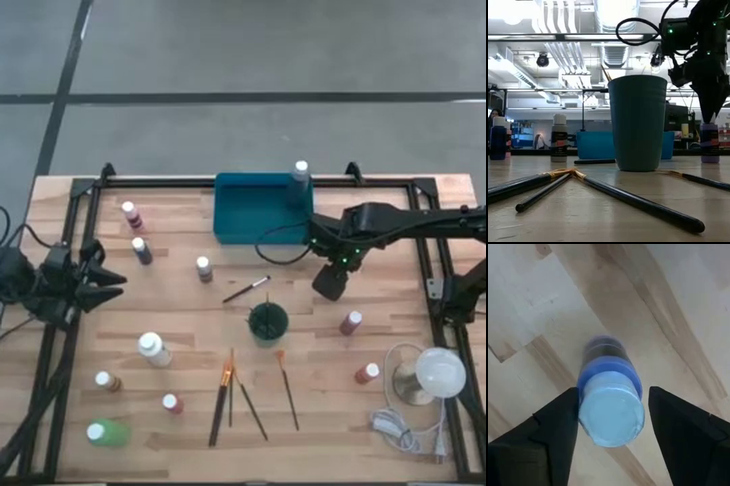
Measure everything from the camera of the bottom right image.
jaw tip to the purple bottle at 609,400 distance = 0.02 m.
